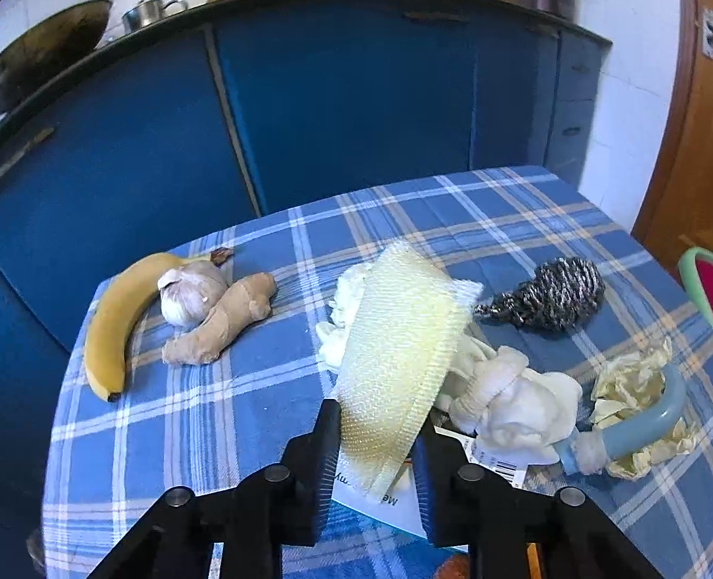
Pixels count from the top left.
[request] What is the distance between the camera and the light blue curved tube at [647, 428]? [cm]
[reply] 8.7 cm.
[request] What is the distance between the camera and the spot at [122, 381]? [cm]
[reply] 18.3 cm.
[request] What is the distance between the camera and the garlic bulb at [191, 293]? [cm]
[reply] 21.0 cm.
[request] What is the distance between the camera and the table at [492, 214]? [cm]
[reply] 27.5 cm.
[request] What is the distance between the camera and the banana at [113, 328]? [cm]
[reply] 20.8 cm.
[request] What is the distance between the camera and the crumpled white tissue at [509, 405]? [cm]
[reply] 10.8 cm.
